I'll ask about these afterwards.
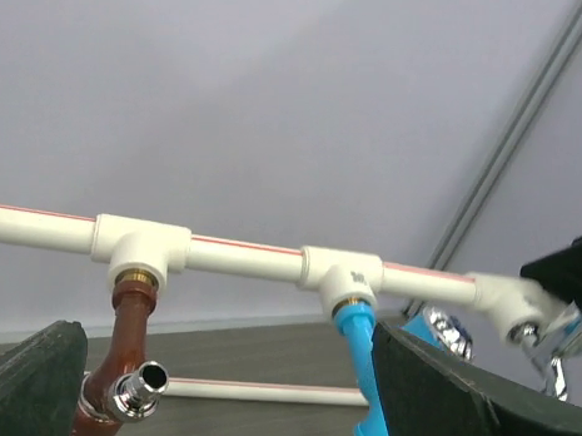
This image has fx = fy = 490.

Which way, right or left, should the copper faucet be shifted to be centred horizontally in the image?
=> right
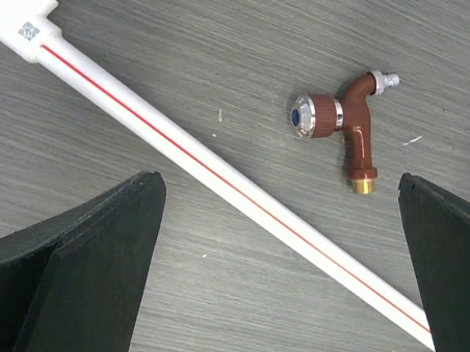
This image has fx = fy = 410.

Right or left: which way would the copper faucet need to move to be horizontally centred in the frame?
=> left
